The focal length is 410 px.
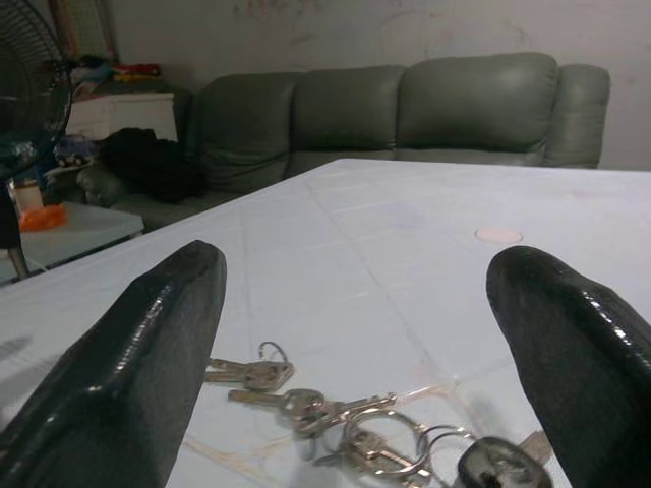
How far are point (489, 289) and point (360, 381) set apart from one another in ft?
0.470

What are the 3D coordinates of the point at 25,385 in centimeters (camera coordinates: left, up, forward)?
(17.1, -8.3, 23.6)

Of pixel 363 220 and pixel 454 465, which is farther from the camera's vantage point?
pixel 363 220

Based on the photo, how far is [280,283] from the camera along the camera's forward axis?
0.350 metres

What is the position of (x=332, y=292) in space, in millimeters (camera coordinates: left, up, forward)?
(-5, -41, 331)

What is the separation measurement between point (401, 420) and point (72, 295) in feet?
0.946

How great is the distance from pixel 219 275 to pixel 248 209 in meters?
0.477

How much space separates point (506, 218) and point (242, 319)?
0.344 m

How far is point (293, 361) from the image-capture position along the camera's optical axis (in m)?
0.248

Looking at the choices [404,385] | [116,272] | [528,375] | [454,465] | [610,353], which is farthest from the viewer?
[116,272]

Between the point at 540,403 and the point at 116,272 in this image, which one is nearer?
the point at 540,403

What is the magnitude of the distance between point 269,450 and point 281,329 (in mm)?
99

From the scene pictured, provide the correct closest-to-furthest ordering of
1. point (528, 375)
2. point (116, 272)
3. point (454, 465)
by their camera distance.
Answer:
point (528, 375) < point (454, 465) < point (116, 272)

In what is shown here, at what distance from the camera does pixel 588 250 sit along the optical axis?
389 millimetres

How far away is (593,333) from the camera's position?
6.6 cm

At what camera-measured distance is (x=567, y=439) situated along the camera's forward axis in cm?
7.3

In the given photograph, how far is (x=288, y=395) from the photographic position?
0.221 m

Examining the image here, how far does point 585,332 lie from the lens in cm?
6.7

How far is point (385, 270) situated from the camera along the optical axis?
14.45 inches

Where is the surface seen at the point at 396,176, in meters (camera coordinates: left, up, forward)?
(-0.125, 0.114, 0.733)

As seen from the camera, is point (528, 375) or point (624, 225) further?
point (624, 225)

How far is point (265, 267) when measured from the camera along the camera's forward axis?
381 mm

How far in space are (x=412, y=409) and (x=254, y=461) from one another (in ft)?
0.263
